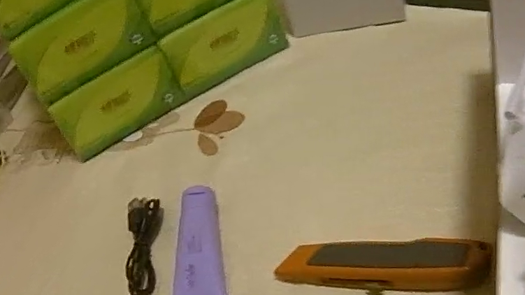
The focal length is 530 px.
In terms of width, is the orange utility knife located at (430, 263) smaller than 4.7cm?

yes

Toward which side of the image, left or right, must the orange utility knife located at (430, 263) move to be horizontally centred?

left

